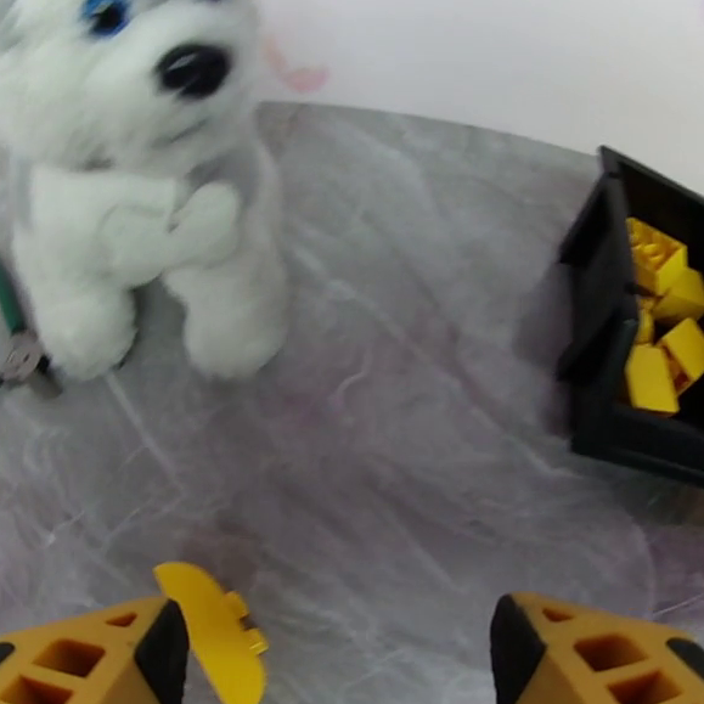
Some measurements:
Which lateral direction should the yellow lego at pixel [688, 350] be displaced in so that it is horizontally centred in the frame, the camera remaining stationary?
left
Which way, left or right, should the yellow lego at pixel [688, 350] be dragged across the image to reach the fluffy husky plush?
left
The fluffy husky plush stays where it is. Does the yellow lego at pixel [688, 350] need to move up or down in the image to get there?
up
